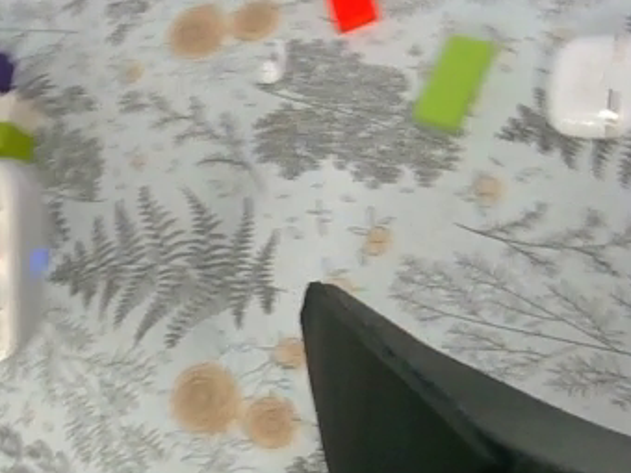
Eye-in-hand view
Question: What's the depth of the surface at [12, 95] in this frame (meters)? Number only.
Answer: 0.519

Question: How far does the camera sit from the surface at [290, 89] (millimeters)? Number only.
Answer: 494

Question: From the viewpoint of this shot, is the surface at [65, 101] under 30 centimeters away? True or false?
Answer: false

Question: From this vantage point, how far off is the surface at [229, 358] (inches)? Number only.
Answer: 18.2

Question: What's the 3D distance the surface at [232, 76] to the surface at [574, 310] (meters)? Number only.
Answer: 0.236

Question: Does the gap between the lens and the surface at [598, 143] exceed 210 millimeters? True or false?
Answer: true

